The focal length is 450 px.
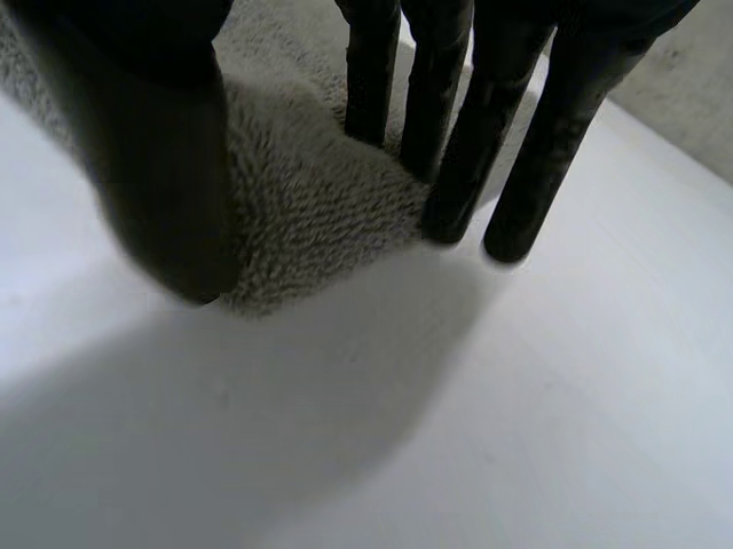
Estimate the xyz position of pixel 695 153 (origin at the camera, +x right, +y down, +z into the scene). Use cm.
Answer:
(40.7, -14.3, 54.6)

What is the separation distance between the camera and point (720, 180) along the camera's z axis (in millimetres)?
536

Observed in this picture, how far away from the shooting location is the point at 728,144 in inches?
20.66

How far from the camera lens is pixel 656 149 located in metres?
0.52

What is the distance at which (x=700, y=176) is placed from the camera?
0.51 meters

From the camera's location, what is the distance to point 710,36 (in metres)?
0.50

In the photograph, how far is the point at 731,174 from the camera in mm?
532

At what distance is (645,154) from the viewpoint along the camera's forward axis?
0.48 meters

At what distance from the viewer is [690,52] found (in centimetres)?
51.8

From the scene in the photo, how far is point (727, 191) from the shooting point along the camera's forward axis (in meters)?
0.52
